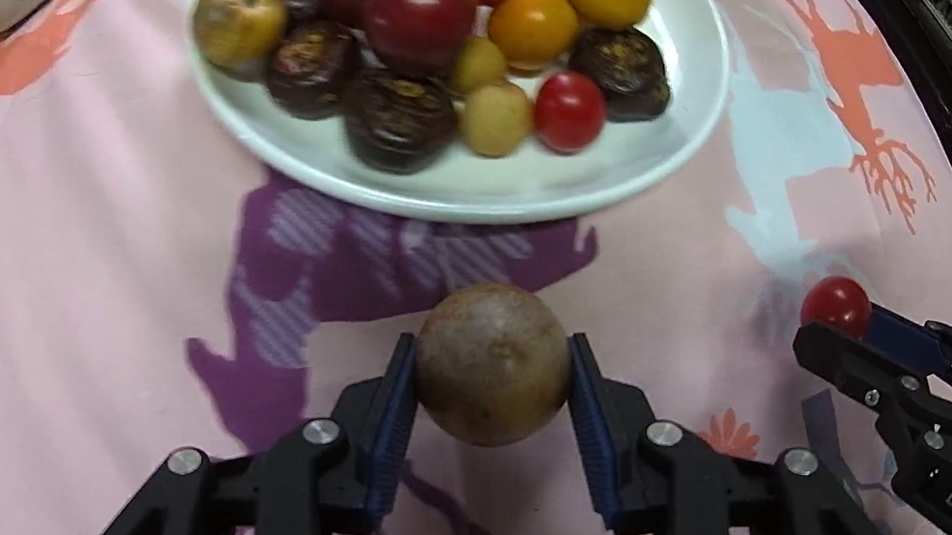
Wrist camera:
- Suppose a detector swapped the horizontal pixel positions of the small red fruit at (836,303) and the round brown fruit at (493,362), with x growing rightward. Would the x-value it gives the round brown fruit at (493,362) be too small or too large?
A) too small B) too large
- B) too large
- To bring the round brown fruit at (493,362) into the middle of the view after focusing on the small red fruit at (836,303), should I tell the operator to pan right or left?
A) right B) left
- B) left
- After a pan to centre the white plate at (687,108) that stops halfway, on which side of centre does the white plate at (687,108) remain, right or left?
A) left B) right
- B) right
